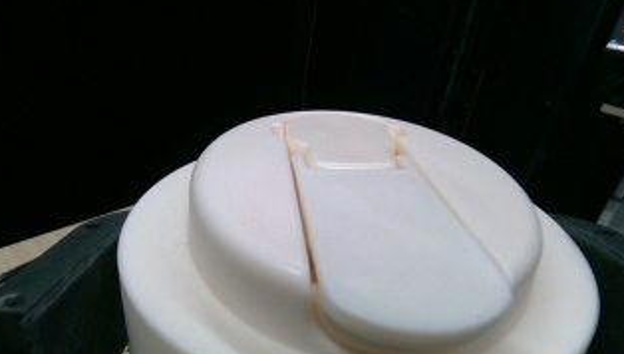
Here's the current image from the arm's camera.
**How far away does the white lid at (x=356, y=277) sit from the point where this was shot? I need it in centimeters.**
5.6

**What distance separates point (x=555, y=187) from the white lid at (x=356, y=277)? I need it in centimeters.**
179.8

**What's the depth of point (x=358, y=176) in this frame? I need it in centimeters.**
7.6

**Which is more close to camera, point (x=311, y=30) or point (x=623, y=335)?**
point (x=623, y=335)

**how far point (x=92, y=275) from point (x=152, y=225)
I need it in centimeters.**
1.2

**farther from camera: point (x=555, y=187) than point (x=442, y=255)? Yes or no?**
yes

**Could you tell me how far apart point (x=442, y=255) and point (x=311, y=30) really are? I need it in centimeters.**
146.3

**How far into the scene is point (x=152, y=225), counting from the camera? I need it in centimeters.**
7.4

